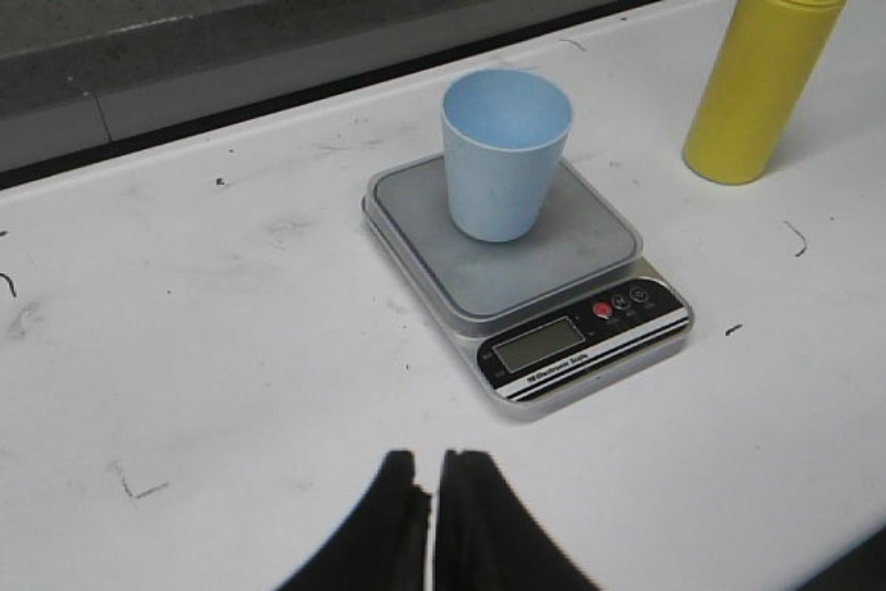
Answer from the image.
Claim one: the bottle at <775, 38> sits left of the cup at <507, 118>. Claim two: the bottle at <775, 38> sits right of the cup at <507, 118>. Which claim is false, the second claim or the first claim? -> the first claim
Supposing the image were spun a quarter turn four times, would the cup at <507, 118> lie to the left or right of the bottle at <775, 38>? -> left
